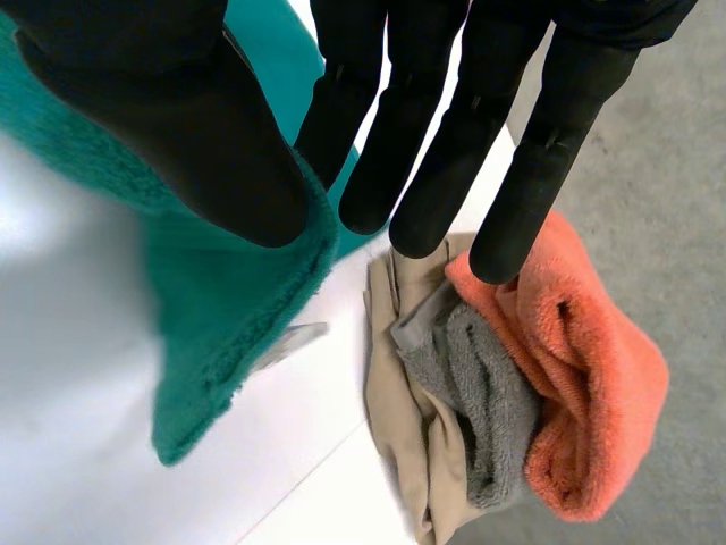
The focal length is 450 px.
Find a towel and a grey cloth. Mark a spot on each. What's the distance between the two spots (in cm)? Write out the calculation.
Towel: pixel (588, 360), depth ≈ 24.0 cm
Grey cloth: pixel (455, 354), depth ≈ 31.2 cm
Gap across the image ≈ 5.8 cm
Depth gap = 31.2 - 24.0 = 7.2 cm
Total distance = sqrt(gap across the image^2 + depth gap^2) = sqrt(5.8^2 + 7.2^2) = 9.2 cm
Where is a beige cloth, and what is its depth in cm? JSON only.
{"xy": [416, 432], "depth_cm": 34.2}
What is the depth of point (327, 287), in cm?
35.0
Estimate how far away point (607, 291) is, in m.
0.660
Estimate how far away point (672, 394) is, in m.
0.652
